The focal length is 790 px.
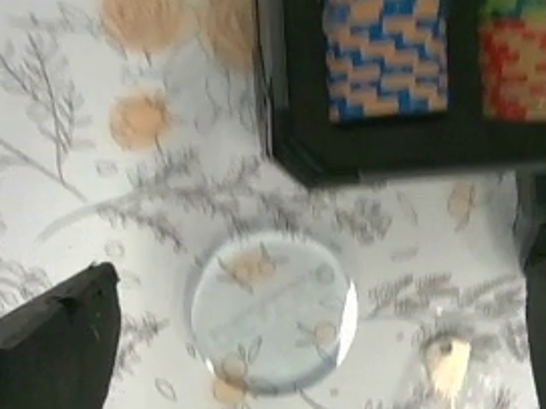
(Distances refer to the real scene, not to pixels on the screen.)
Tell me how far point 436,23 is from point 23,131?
5.89 inches

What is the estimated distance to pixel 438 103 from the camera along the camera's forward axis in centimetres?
24.1

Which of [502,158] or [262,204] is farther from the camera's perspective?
[262,204]

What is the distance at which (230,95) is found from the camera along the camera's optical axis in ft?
0.967

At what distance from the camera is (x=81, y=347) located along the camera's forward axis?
0.425ft

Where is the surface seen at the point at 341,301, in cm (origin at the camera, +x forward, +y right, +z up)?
(30.7, 2.7, -3.7)

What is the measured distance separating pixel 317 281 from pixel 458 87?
96 mm

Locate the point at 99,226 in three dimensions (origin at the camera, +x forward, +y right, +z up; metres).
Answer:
(0.294, -0.063, -0.008)

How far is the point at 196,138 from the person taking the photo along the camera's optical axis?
0.295m

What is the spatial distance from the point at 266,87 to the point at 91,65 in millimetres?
74

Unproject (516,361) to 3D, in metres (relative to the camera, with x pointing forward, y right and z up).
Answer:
(0.324, 0.102, -0.065)

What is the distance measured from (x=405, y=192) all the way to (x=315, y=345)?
69 mm

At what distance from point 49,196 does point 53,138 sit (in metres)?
0.021

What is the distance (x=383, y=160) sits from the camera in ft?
0.828

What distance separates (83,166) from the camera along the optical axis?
11.44 inches

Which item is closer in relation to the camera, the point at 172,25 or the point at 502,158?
the point at 502,158

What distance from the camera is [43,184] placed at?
289 millimetres

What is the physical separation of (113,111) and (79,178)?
0.027m

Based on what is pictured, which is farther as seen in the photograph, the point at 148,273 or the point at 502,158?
the point at 148,273

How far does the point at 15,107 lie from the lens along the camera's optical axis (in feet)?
0.935

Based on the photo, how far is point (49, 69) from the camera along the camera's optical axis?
0.285 metres
